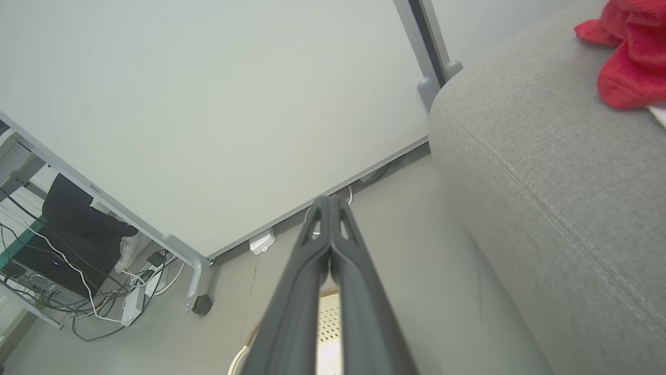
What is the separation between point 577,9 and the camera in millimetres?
340

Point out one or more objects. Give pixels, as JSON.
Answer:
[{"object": "clothing", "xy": [639, 54]}]

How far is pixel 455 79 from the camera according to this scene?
0.419 m

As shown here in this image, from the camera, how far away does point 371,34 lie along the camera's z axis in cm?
63.5

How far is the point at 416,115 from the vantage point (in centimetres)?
76.7

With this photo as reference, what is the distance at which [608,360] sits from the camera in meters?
0.160

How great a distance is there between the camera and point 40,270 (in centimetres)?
129.7

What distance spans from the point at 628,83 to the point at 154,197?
1020 mm

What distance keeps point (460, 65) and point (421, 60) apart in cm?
10.8

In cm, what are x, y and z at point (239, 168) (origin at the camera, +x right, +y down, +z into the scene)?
(-28.0, -5.6, 80.7)

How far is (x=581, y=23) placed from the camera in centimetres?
28.0

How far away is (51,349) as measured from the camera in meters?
1.421

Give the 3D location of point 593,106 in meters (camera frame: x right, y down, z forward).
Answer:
(0.224, -0.070, 0.224)

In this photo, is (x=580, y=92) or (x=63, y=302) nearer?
(x=580, y=92)

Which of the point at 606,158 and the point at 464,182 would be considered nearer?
the point at 606,158

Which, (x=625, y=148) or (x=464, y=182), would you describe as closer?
(x=625, y=148)

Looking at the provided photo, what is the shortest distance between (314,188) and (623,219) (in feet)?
2.468

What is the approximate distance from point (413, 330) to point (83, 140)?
951mm
